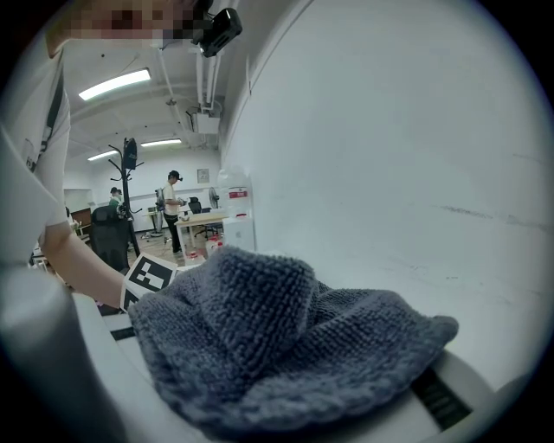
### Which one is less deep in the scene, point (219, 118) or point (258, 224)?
Point (258, 224).

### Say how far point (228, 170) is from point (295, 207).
90 centimetres.

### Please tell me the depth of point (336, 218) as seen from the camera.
40 centimetres.

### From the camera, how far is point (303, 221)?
56 centimetres.

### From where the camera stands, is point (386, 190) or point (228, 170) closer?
Point (386, 190).

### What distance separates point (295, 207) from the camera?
60 centimetres.

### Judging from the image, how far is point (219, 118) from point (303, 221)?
315 centimetres.

